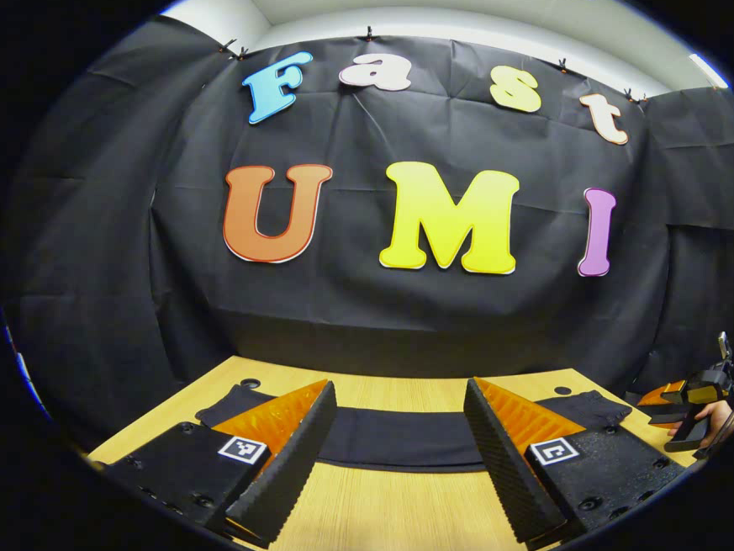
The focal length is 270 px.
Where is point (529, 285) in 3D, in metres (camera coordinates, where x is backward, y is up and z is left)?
(-0.603, -0.030, -0.417)

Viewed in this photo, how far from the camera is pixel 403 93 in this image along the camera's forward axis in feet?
1.936

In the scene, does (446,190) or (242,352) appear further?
(242,352)

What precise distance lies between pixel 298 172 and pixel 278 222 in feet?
0.524

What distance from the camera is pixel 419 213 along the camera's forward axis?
0.614 meters

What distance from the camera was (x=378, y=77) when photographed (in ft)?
1.983

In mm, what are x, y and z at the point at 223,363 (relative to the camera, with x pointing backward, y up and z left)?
(-664, -284, 428)

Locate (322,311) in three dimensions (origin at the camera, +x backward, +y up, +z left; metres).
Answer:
(-0.653, -0.100, 0.112)

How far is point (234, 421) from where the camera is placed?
0.089m

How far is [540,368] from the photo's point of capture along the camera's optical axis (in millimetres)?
656

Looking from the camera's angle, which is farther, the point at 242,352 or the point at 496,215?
the point at 242,352

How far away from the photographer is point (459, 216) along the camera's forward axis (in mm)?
605

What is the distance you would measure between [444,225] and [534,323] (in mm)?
397

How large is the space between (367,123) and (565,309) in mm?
821

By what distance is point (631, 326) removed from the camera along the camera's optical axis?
58.4cm

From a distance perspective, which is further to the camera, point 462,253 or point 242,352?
point 242,352

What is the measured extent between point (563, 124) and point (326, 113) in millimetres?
723

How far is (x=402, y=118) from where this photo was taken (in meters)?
0.601

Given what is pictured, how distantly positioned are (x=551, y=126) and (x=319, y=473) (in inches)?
42.75

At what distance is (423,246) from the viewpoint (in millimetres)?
624

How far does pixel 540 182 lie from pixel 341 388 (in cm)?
80.0
